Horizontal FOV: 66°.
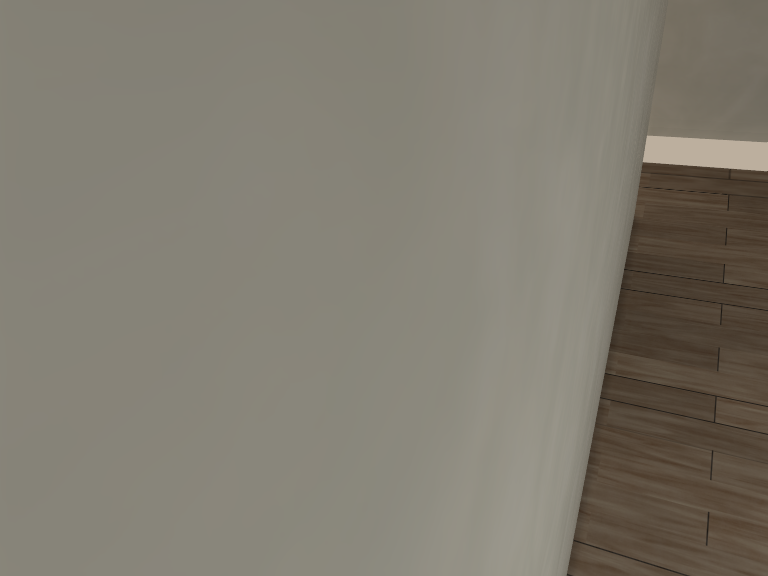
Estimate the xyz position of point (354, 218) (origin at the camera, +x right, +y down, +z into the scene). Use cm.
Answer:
(-0.6, -1.4, 11.8)

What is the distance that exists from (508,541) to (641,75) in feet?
3.755

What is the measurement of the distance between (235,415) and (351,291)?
39mm

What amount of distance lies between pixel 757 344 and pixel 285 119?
3358 millimetres

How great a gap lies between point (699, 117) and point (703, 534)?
2593mm

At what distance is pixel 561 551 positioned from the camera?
145.7 centimetres

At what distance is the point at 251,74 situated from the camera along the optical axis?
3.21 inches

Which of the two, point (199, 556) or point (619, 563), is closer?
point (199, 556)

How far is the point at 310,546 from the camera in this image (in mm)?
123

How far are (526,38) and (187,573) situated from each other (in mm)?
215

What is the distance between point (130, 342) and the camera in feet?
0.227

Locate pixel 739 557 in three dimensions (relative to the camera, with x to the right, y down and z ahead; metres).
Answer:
(1.399, 1.060, 2.334)

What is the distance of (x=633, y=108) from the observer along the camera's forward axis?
117.0cm

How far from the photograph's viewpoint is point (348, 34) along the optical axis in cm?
10.4

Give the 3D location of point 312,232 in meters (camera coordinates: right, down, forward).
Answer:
(-0.012, -0.010, 0.103)

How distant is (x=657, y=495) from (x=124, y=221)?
2893mm

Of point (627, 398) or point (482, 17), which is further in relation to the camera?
point (627, 398)

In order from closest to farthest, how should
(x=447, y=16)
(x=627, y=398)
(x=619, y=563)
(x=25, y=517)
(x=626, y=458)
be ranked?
1. (x=25, y=517)
2. (x=447, y=16)
3. (x=619, y=563)
4. (x=626, y=458)
5. (x=627, y=398)

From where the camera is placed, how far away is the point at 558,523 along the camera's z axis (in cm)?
108.8

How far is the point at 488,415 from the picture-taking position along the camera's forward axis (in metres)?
0.283

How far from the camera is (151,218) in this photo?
6.9 cm

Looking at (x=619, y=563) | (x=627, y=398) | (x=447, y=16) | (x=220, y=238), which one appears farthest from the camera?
(x=627, y=398)
